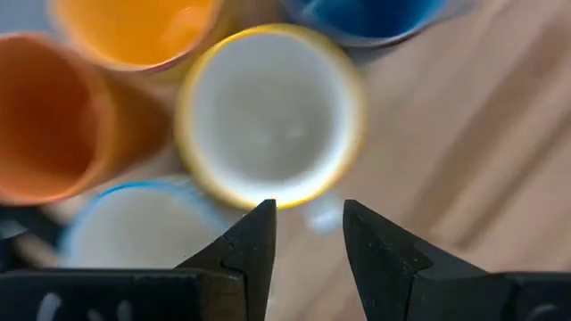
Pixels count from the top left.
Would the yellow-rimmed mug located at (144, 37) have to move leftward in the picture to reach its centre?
no

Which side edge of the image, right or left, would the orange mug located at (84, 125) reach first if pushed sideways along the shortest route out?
left

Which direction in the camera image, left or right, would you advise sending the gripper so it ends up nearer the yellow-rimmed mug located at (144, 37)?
left

